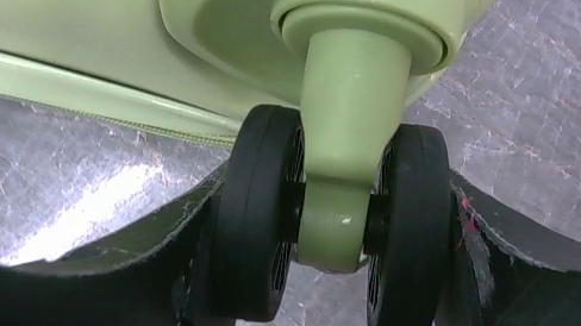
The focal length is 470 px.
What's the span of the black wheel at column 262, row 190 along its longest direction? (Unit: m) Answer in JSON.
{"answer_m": 0.049}
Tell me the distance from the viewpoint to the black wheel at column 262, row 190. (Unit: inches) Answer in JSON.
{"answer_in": 4.0}
